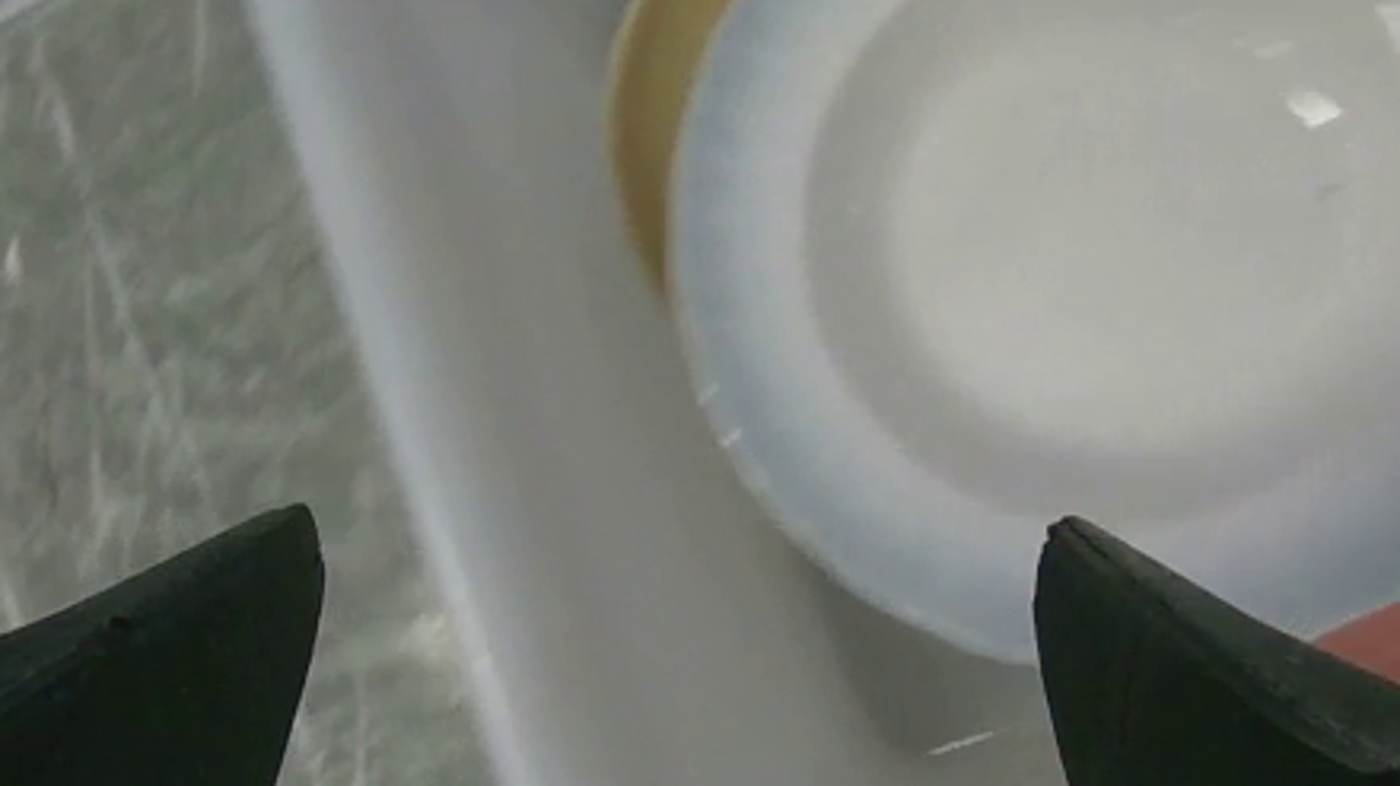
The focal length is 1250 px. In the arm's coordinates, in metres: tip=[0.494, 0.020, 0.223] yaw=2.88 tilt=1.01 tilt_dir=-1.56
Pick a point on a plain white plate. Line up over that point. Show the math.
Plain white plate: pixel (1166, 160)
Going straight down, the gripper lands at: (924, 520)
Error right in the picture ≈ 0.049 m
Error up in the picture ≈ 0.076 m
Picture right, in the arm's axes = (cos(yaw), sin(yaw)) = (cos(2.88), sin(2.88)) = (-0.966, 0.259)
Picture up, in the arm's axes = (-sin(yaw), cos(yaw)) = (-0.259, -0.966)
Move = error right × picture right + error up × picture up = 0.049 × (-0.966, 0.259) + 0.076 × (-0.259, -0.966) = (-0.067, -0.061) m
Goal = tip + move = (0.494, 0.020) + (-0.067, -0.061) = (0.427, -0.041) m
Length of the move = √((-0.067)² + (-0.061)²) = 0.091 m
Already lined up (within 0.02 m)? 0.091 ≥ 0.02, so no
